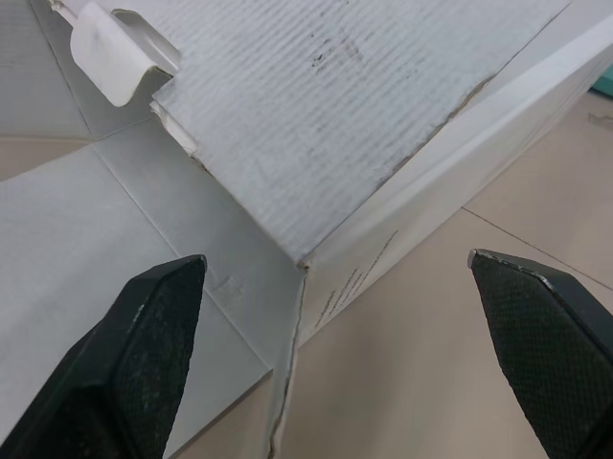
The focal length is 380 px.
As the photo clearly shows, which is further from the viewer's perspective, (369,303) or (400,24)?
(369,303)

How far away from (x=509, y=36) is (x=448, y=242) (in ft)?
0.39

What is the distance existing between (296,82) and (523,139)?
0.457ft

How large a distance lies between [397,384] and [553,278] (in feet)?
0.30

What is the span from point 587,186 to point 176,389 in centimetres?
25.3

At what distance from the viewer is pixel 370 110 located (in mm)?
81

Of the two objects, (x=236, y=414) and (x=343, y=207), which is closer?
(x=343, y=207)

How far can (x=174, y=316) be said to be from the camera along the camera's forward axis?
0.08 meters

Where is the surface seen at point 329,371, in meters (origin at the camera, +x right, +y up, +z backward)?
(0.008, -0.055, -0.148)

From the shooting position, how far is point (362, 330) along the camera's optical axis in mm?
159

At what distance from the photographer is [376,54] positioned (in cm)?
8.6

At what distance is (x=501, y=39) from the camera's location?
0.280ft

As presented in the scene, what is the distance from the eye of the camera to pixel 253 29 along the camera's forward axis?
0.10 m

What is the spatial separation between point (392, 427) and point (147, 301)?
0.361 feet

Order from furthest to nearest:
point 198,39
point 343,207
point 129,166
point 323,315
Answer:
1. point 129,166
2. point 323,315
3. point 198,39
4. point 343,207

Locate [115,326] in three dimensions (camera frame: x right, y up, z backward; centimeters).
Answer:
(-3.3, -1.6, -6.3)

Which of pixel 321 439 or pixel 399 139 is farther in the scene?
pixel 321 439

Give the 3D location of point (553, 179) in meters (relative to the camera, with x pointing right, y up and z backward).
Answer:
(0.148, 0.031, -0.226)

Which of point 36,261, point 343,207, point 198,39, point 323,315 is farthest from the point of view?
point 36,261

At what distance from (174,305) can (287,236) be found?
0.094ft

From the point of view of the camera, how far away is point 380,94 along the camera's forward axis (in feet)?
0.27

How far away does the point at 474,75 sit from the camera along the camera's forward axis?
0.270 feet

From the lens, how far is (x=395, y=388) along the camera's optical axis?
0.480ft
